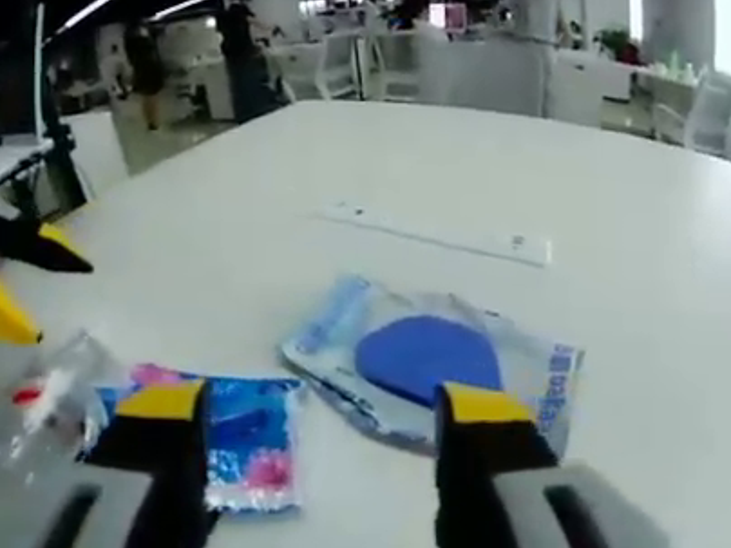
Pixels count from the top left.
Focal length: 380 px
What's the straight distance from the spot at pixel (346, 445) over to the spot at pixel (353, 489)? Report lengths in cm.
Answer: 3.3cm.
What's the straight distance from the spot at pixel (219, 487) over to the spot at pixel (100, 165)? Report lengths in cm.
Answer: 207.0cm.
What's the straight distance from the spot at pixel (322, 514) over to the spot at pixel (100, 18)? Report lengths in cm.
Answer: 617.9cm.
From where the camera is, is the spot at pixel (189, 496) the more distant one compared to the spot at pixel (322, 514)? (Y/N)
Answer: N.
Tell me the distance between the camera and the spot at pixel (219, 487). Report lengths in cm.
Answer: 18.9cm.
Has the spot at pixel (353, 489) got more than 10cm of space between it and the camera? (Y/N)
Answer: Y.
